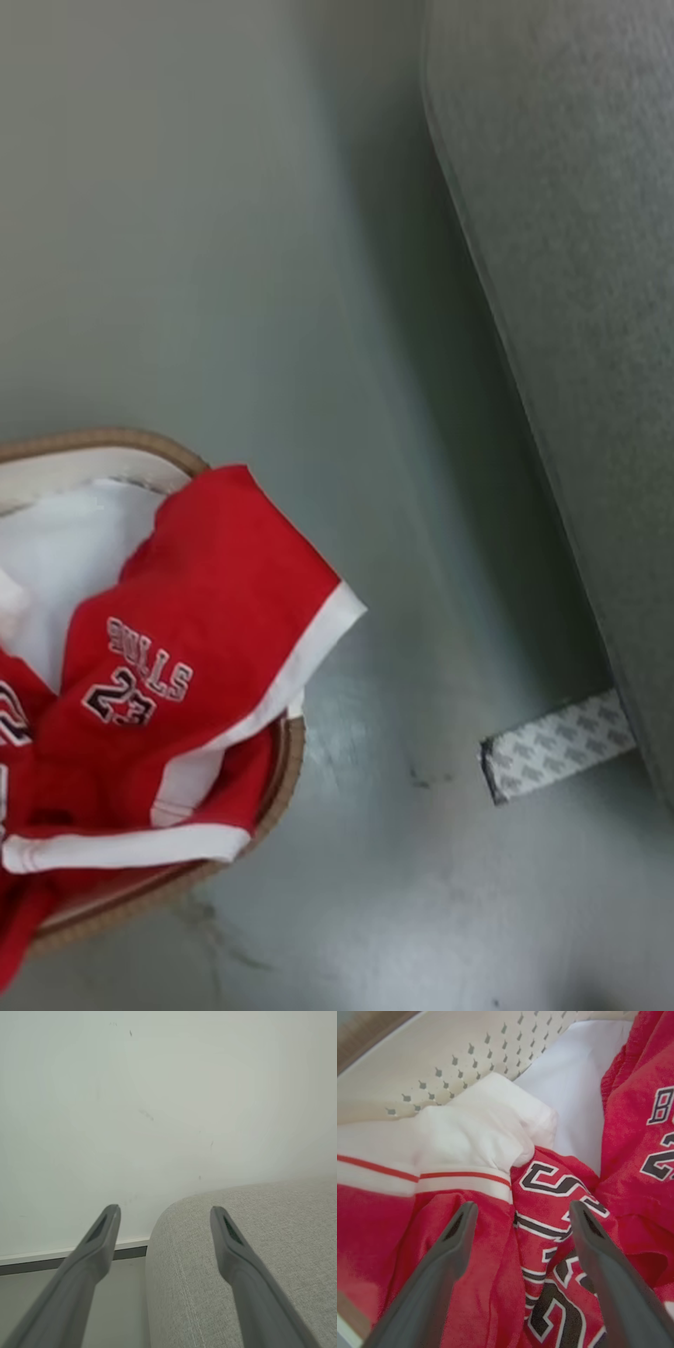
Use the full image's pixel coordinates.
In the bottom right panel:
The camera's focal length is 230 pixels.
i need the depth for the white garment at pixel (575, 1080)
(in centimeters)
roughly 19.9 cm
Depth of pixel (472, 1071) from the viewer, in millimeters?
roughly 166 mm
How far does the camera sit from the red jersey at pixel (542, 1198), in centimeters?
roughly 14.8 cm
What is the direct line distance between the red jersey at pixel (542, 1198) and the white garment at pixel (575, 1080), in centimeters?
roughly 11.7 cm
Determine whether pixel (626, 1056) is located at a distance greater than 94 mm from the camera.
yes
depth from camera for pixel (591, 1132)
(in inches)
roughly 7.5 in
